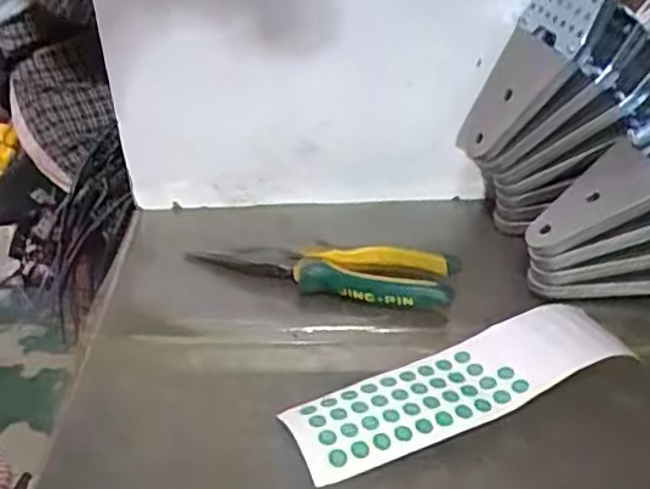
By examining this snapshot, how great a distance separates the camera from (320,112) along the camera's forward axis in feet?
1.660

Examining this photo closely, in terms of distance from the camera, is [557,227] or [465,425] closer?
[465,425]

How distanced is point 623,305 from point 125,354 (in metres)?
0.334

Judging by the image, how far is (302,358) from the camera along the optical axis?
1.389 ft

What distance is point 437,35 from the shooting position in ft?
1.590

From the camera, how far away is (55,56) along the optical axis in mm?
1019

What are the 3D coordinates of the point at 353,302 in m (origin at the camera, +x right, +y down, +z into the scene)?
(0.019, 0.039, 0.460)

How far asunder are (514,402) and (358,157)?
0.244 m

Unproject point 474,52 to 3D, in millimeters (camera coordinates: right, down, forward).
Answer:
(117, -150, 533)

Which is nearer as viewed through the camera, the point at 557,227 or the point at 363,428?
the point at 363,428

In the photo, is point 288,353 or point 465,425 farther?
point 288,353

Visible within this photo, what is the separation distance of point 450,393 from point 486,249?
6.93 inches

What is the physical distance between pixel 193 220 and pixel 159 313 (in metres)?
0.125

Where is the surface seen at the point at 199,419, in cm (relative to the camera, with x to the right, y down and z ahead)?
(-7.3, 10.2, 39.4)

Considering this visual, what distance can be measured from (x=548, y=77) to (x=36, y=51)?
2.789ft

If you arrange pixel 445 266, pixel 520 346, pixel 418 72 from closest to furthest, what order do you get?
pixel 520 346, pixel 445 266, pixel 418 72

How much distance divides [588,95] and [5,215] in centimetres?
99.9

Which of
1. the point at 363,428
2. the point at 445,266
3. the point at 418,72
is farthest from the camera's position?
the point at 418,72

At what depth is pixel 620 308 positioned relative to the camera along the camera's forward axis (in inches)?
18.36

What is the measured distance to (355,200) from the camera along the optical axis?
58.7cm

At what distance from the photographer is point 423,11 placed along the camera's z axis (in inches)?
17.26

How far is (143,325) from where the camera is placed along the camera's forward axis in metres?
0.451

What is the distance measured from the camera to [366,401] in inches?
15.26
